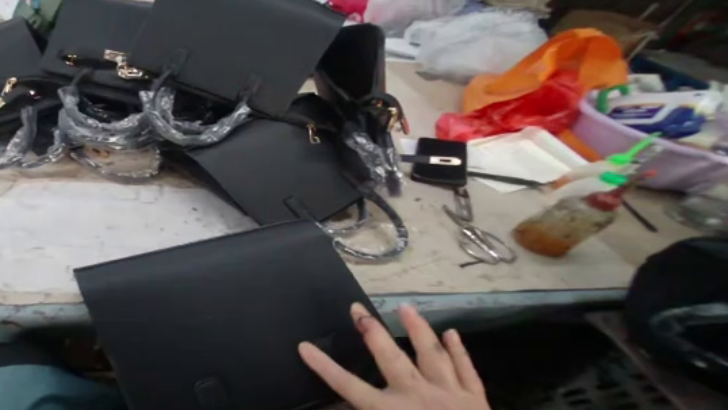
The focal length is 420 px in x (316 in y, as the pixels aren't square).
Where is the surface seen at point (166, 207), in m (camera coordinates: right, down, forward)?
(-0.240, 0.003, 0.495)

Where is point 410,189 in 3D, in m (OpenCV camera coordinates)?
(0.063, -0.032, 0.731)

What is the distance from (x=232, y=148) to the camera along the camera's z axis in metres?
0.516

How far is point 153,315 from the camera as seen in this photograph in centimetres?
29.0

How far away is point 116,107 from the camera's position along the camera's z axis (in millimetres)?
536

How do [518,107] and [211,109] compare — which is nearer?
[211,109]

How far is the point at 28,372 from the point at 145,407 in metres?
0.112

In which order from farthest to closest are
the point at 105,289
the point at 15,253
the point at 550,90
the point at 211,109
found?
1. the point at 550,90
2. the point at 211,109
3. the point at 15,253
4. the point at 105,289

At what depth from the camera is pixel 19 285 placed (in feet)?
1.062

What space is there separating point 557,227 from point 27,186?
679 mm

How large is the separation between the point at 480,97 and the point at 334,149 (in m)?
0.506

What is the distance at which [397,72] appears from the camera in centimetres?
114.8

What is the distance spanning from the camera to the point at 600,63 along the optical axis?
939 mm

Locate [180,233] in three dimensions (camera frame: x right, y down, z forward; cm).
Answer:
(-20.6, 4.6, 46.4)

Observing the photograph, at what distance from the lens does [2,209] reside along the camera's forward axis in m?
0.383

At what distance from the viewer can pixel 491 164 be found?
2.851 ft

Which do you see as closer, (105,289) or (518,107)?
(105,289)

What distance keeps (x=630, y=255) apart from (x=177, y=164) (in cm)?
66.5

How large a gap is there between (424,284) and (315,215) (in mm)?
162

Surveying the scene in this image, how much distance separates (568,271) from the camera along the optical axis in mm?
685

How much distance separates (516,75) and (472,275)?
0.582 metres

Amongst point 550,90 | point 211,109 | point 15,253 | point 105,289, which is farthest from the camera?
point 550,90
